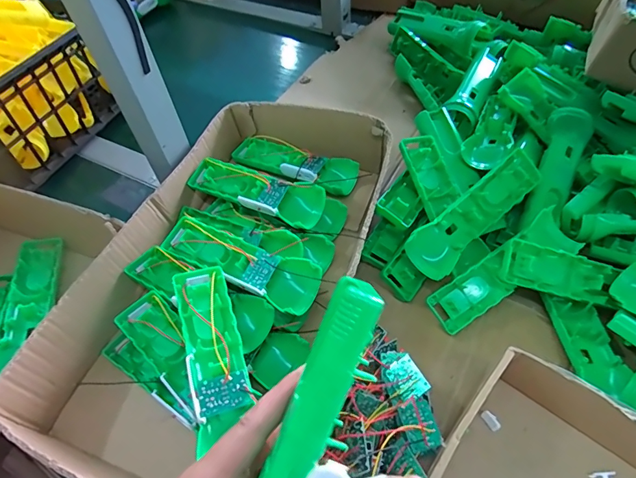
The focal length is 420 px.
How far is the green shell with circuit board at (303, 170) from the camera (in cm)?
52.3
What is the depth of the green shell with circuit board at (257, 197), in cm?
47.4
